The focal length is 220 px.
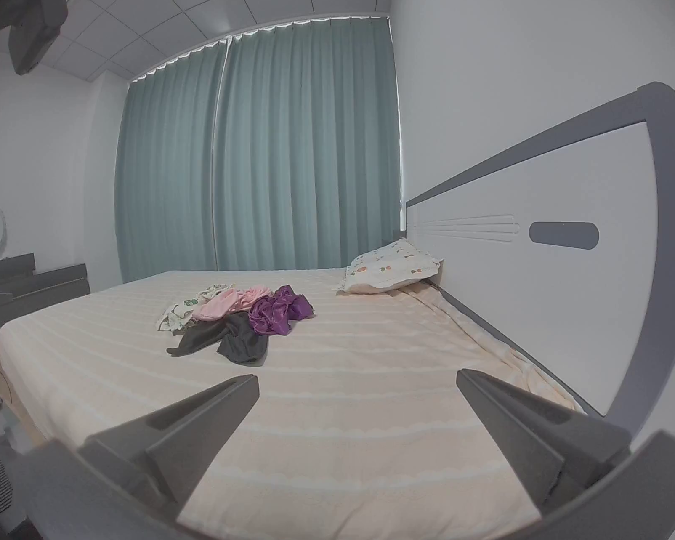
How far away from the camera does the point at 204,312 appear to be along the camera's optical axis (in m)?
0.572

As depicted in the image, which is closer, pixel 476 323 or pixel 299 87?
pixel 476 323

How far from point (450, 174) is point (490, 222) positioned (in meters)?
0.342

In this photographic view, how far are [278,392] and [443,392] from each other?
286 mm

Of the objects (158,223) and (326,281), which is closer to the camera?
(326,281)

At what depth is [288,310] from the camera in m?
0.656

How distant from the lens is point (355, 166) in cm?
173.1

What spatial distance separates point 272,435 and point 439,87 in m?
1.221

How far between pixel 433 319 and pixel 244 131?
2.132 metres

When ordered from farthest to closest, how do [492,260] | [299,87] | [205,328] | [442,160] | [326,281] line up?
[299,87] > [326,281] > [442,160] > [205,328] > [492,260]

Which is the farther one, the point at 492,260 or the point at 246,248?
the point at 246,248

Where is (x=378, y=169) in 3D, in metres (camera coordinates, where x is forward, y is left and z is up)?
(1.721, -0.340, 0.845)

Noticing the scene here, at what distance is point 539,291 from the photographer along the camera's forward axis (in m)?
0.309

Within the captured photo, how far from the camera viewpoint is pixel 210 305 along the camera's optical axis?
59.2 cm

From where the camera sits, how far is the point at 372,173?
5.687 feet

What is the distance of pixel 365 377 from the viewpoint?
384 millimetres

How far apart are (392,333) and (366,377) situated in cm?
19.5

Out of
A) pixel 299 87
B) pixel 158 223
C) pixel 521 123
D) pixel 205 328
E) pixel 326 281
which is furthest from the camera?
pixel 158 223

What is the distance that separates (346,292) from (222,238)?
156.7 centimetres

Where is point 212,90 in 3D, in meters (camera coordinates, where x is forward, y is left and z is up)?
(1.645, 1.295, 1.801)

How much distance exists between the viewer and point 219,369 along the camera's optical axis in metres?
0.408

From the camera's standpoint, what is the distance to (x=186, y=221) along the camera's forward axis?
1929 millimetres

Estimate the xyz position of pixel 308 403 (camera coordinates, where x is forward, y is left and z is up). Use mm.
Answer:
(323, 50, -217)
